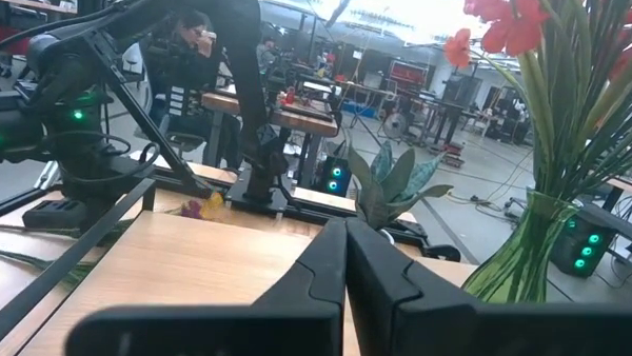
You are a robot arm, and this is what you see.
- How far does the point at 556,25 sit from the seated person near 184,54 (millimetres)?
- About 1982 millimetres.
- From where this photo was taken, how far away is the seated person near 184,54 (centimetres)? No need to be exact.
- About 188 centimetres.
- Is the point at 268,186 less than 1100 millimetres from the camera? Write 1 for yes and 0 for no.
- 1
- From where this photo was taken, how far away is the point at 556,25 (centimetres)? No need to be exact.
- About 19 centimetres.
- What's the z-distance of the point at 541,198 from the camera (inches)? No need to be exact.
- About 9 inches.
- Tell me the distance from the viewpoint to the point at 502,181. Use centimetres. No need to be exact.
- About 393 centimetres.
